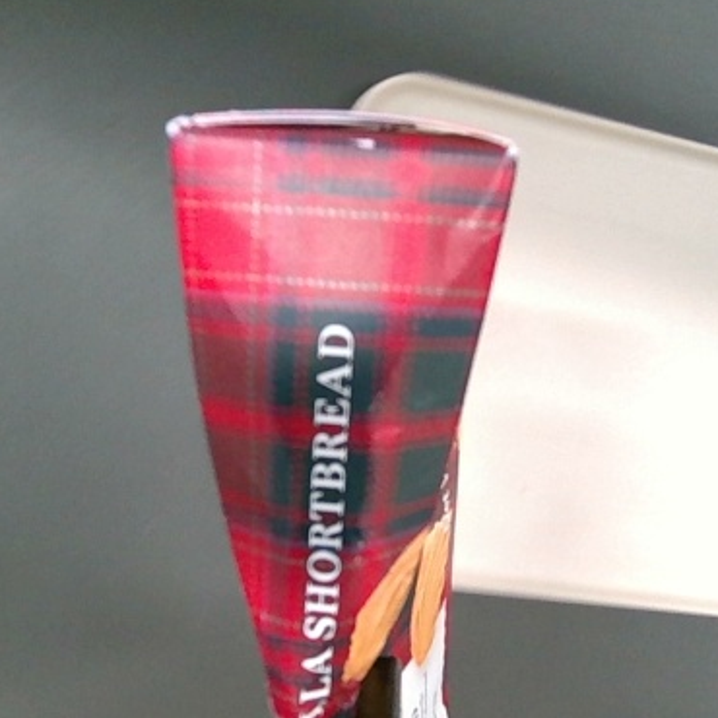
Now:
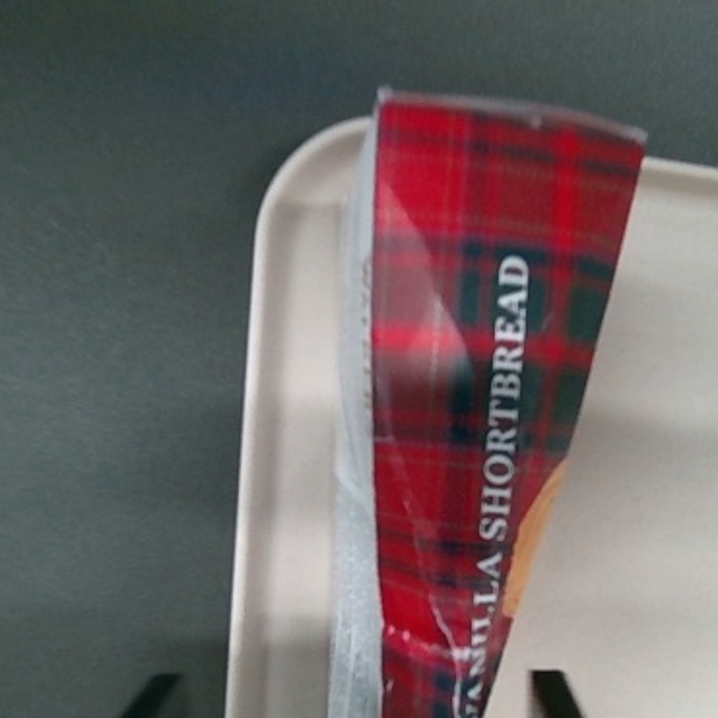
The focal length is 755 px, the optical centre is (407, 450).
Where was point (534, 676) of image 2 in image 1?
on the gripper
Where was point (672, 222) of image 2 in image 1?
[574, 148]
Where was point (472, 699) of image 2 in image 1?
moved
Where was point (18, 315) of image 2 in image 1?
hidden
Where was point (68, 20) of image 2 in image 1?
[260, 9]
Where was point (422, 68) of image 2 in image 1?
[442, 49]
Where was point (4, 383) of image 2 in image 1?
hidden
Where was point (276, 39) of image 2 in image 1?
[366, 27]
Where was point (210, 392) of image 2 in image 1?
hidden
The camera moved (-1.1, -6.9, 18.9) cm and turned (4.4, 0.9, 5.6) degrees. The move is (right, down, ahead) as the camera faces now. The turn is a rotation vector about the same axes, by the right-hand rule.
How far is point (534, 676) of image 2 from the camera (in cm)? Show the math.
Same point in image 1: it moves with the camera, so can't triangulate
Estimated depth ≈ 14.6 cm
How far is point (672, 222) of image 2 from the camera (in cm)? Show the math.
Same point in image 1: (574, 148)
Lens distortion: small
Corrected for the turn = (574, 148) rotated by (-4.4, -0.9, -5.6) degrees = (531, 200)
Disparity in x = 531 - 672 = -141 px
Pixels from centre = 531 - 407 = 124 px
Depth = (focal length · move right - pixels from centre · move ahead) / disparity = (755 · (-1.1) - 124 · 18.9) / (-141) = (-830.5 - 2343.6) / (-141) = -3174.1 / (-141) = 22.5 cm
